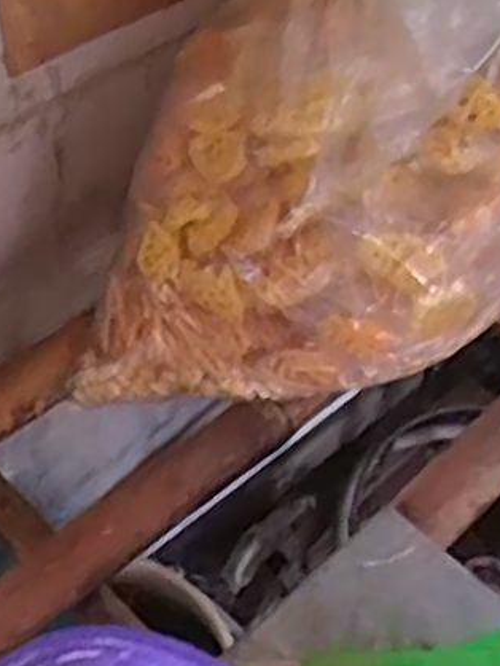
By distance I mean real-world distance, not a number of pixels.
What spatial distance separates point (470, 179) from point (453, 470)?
9.57 inches

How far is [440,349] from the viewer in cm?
78.4

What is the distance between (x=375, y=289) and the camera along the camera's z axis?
0.694 m

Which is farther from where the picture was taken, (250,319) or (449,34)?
(250,319)

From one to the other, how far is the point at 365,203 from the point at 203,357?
201 millimetres

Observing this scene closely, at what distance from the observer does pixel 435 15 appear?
0.609 metres

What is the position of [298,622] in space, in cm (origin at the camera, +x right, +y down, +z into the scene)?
(3.3, 19.9, 71.2)

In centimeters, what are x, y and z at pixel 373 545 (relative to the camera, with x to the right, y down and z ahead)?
(9.0, 15.3, 74.3)

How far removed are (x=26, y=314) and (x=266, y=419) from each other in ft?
0.977

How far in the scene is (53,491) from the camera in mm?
1329

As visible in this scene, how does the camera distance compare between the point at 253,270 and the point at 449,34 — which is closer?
the point at 449,34

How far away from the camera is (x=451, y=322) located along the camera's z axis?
2.388ft

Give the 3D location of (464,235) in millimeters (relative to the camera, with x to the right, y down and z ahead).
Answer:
(149, -69, 688)

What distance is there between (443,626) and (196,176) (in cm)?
36.9

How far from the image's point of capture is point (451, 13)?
604 mm

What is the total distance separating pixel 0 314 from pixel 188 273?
0.282m

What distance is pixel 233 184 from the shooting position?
0.759 metres

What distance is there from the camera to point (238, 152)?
76.1 cm

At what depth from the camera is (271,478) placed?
6.067 feet

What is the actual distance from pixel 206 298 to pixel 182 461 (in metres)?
0.130
